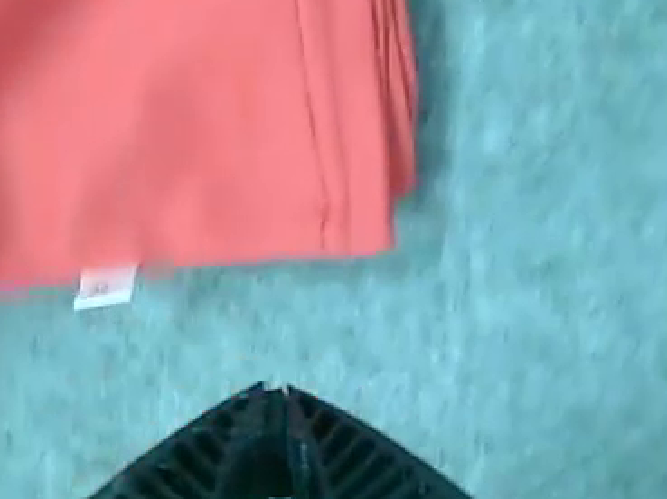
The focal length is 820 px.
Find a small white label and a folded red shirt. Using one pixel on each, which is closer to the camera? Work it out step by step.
Small white label: pixel (102, 288), depth ≈ 23.9 cm
Folded red shirt: pixel (76, 58), depth ≈ 21.3 cm
Depths: 21.3 < 23.9
Closer to the camera: folded red shirt
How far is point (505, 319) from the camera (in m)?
0.238
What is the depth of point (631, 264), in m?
0.232
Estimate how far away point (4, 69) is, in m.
0.214
